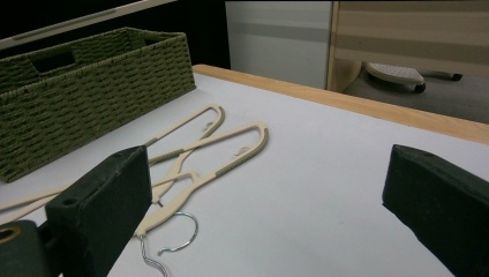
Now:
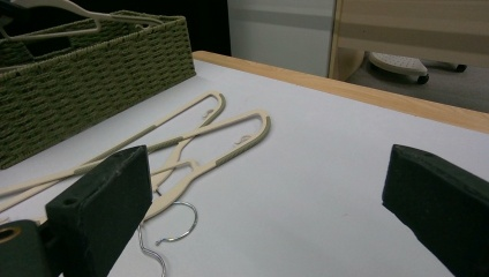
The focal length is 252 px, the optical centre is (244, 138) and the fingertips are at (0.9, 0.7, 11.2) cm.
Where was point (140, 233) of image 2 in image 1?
[142, 243]
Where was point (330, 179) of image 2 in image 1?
[327, 188]
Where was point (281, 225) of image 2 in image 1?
[280, 233]
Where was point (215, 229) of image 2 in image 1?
[215, 238]
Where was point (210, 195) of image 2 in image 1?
[211, 205]
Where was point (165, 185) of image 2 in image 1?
[166, 196]
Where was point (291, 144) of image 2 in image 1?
[288, 155]
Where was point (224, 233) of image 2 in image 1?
[224, 242]
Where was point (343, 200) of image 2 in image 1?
[340, 207]
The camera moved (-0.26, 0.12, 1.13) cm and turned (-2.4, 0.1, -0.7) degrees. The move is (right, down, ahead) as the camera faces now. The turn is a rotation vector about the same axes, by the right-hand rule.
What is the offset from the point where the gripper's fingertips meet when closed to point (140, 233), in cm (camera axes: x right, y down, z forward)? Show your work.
In image 1: (142, 243)
Lens distortion: small
Without the rotation = (142, 243) rotated by (2.4, -0.1, 0.7) degrees = (142, 230)
Parallax in y = 230 - 233 = -3 px, too small to triangulate
Depth ≈ 25.3 cm
Right of the camera ≈ -10.5 cm
Down from the camera ≈ 9.7 cm
Offset = (right, down, depth) - fingertips = (-10.5, 9.7, 25.3) - (0.9, 0.7, 11.2) = (-11.4, 9.0, 14.1) cm
Would closing now pinch that exact spot? no
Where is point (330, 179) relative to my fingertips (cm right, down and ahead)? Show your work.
In image 1: (327, 188)
Lens distortion: small
Without the rotation = (327, 188) rotated by (2.4, -0.1, 0.7) degrees = (325, 178)
Parallax in x = 325 - 330 = -5 px, too small to triangulate
Depth ≈ 28.7 cm
Right of the camera = (x - centre x) × depth / focal length = (330 - 244) × 28.7 / 252 = 9.8 cm
Down from the camera = (y - centre y) × depth / focal length = (179 - 138) × 28.7 / 252 = 4.7 cm
Offset = (right, down, depth) - fingertips = (9.8, 4.7, 28.7) - (0.9, 0.7, 11.2) = (8.9, 4.0, 17.5) cm
Would closing now pinch that exact spot? no
